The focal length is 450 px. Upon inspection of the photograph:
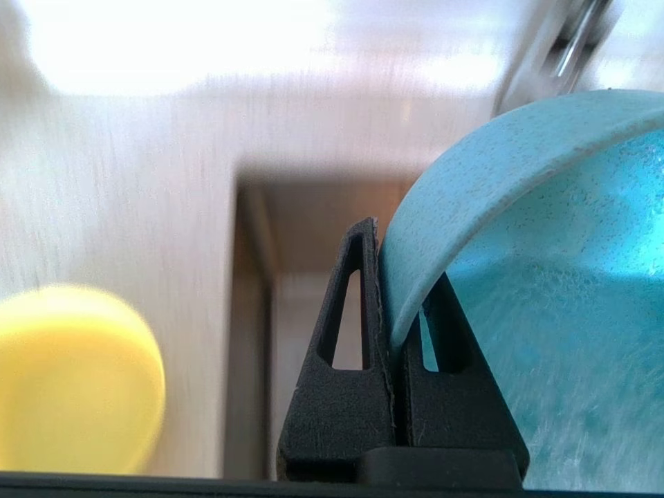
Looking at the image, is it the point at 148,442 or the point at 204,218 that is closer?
the point at 148,442

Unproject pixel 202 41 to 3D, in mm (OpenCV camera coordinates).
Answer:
(-113, -181, 396)

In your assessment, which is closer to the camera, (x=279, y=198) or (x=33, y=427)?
(x=33, y=427)

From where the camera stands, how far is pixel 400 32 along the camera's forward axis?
43.7 cm

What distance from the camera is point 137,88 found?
0.403 meters

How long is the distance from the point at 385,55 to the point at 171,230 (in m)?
0.262

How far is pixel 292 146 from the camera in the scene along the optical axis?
380 millimetres

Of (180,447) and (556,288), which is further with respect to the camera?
(180,447)

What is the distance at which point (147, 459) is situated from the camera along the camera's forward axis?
252mm

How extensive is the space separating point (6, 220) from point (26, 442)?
6.37 inches

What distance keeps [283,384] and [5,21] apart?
1.374 feet

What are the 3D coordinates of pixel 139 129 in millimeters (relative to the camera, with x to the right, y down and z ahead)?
(-160, -100, 378)

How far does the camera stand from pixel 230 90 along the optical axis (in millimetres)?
408

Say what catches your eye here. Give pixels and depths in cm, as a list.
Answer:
- yellow bowl [38,386]: 26.9 cm

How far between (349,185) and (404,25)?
0.569 feet

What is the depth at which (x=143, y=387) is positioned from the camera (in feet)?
0.893

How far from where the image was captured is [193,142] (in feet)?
1.223

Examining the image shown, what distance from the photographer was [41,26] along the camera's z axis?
1.246ft
